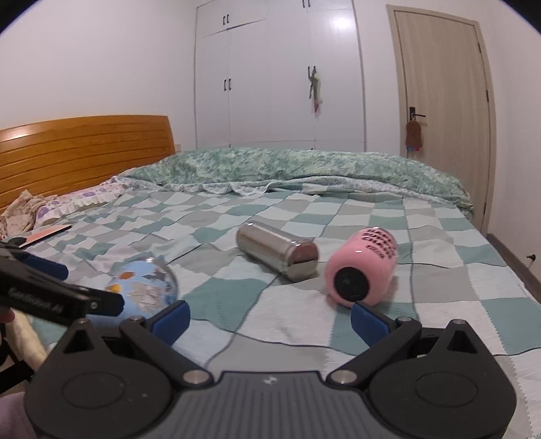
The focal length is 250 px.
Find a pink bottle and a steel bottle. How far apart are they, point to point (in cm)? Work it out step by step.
Pink bottle: pixel (362, 266), depth ≈ 26.7 cm
Steel bottle: pixel (277, 250), depth ≈ 36.8 cm
Offset in the image plane ≈ 9.4 cm
Depth offset = 36.8 − 26.7 = 10.1 cm
Distance = √(offset in the image plane² + depth offset²) = √(9.4² + 10.1²) = 13.8 cm
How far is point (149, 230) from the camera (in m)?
0.614
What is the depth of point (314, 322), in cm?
26.3
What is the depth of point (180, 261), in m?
0.425
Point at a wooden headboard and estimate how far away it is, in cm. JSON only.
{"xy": [84, 151], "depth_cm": 125.6}
